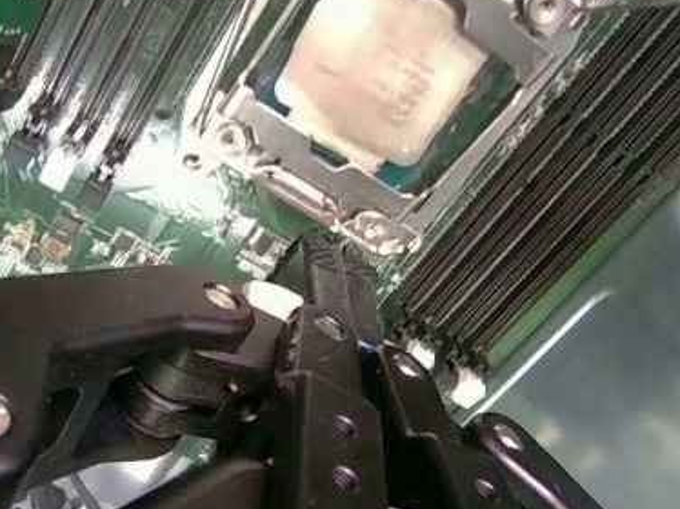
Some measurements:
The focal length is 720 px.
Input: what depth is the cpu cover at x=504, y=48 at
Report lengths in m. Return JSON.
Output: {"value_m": 0.186}
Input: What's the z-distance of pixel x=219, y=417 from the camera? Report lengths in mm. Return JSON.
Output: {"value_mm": 109}
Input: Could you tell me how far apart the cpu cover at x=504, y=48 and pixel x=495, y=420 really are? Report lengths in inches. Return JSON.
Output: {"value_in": 4.0}
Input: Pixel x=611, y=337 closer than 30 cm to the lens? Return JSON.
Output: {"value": true}
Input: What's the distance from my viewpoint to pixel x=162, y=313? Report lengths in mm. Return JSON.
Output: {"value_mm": 99}
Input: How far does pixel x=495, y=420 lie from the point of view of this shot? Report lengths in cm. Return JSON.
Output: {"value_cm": 12.4}
